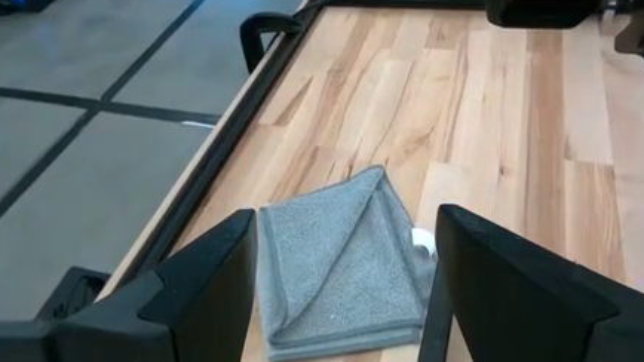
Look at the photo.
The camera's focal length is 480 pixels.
### How far forward, along the gripper's axis, is the grey cloth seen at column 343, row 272 from the tips of the jaws, in cm? A rough figure will do.
Looking down the gripper's axis, the fingertips are behind the grey cloth by 26 cm.

### My hand camera: how far up or down to the grey cloth from my aim, in cm? A rough figure will do.
For the arm to point straight at the grey cloth, its up/down shift in the gripper's own frame is 20 cm down.

